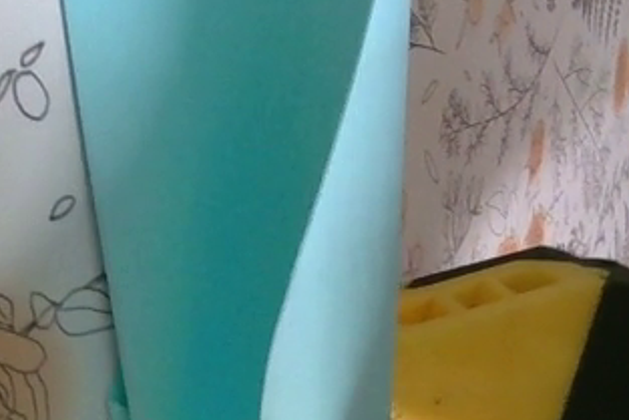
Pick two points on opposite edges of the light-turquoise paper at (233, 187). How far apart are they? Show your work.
Physical size ~ 4.3 cm
Opposite edges: (93, 194), (400, 180)
Size in pixels = sqrt((400 - 93)**2 + (194 - 180)**2) = 307 px
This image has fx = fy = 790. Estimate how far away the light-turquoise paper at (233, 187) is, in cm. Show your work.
Depth = focal length * physical size / size in pixels = 790 * 4.3 / 307 = 11.1 cm
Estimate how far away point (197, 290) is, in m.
0.108
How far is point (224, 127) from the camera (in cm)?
10.6
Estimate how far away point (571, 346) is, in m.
0.154
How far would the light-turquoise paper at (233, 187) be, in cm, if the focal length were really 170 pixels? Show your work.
Depth = focal length * physical size / size in pixels = 170 * 4.3 / 307 = 2.4 cm
